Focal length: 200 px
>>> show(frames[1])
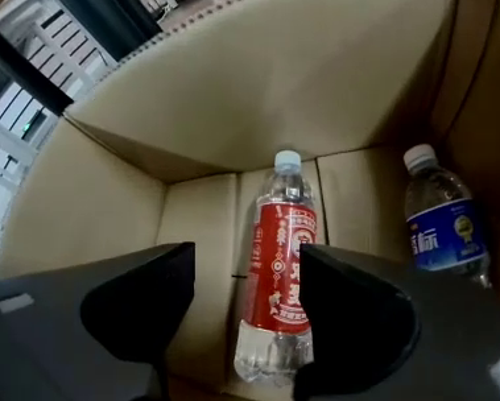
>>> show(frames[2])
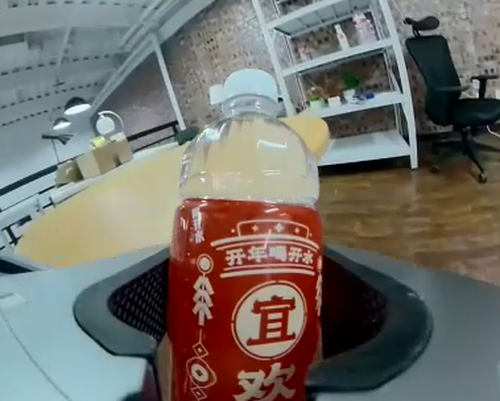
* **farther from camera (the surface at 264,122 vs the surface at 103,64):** The surface at 103,64
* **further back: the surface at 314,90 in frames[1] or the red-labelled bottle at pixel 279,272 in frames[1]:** The red-labelled bottle at pixel 279,272 in frames[1]
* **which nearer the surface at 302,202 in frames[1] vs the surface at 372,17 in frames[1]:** The surface at 372,17 in frames[1]
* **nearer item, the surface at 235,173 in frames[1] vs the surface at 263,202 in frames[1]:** The surface at 263,202 in frames[1]
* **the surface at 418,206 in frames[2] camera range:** 1.053 meters
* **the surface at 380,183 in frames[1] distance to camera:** 0.204 meters
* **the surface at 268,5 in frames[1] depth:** 0.083 meters
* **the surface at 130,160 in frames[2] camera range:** 1.067 meters
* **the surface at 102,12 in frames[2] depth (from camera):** 1.591 meters
